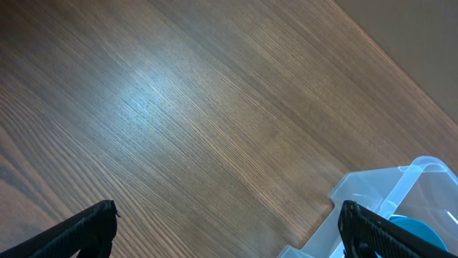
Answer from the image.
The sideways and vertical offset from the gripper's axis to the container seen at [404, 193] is 19.6 cm to the right and 10.5 cm down.
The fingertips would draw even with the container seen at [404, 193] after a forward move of 12.8 cm.
